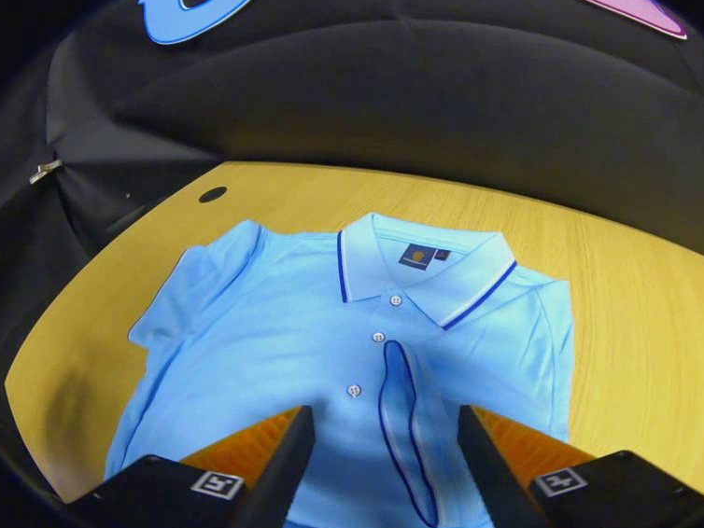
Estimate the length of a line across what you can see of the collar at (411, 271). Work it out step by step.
Actual size ≈ 15.3 cm
Opposite edges: (338, 260), (499, 285)
Size in the image = √((499 - 338)² + (285 - 260)²) = 163 px
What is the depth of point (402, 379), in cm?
19.7
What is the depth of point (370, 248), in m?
0.293
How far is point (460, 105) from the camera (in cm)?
27.9
